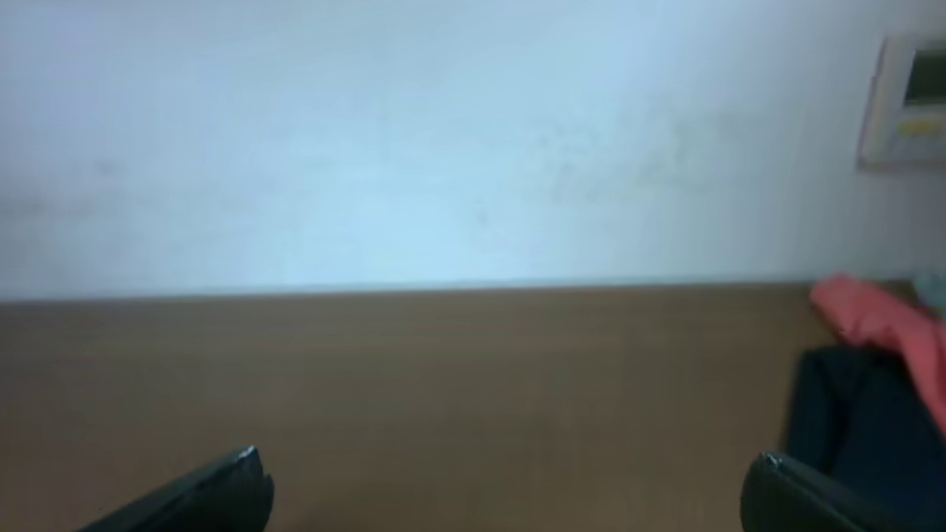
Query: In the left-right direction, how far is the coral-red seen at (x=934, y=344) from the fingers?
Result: 32.4 centimeters to the right
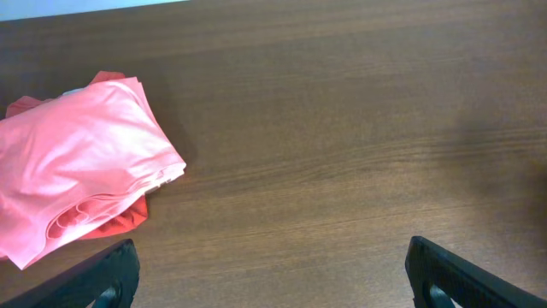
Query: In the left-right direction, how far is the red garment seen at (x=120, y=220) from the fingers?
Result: 19.2 centimeters to the left
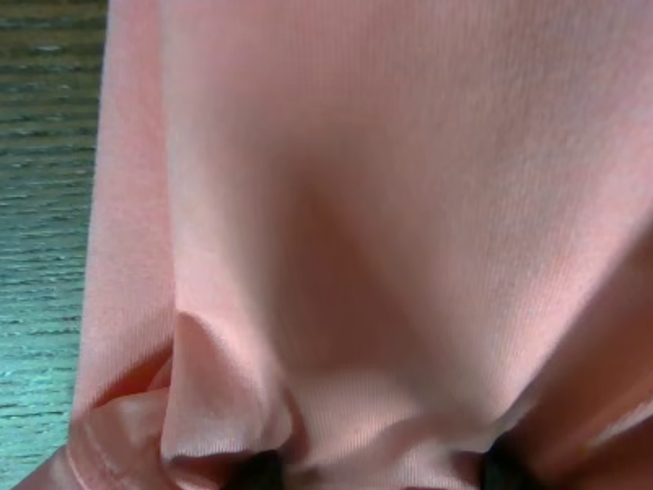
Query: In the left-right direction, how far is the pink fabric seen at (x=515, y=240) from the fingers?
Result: 1.9 centimeters to the right
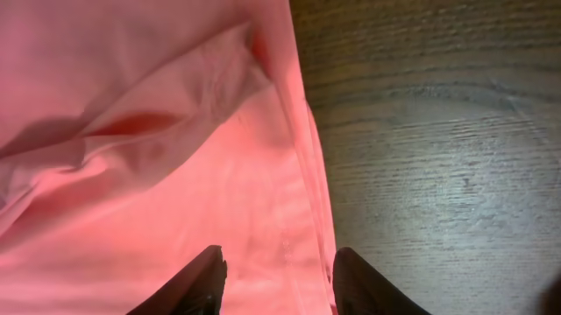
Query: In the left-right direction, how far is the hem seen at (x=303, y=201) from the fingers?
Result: 1.3 centimeters to the right
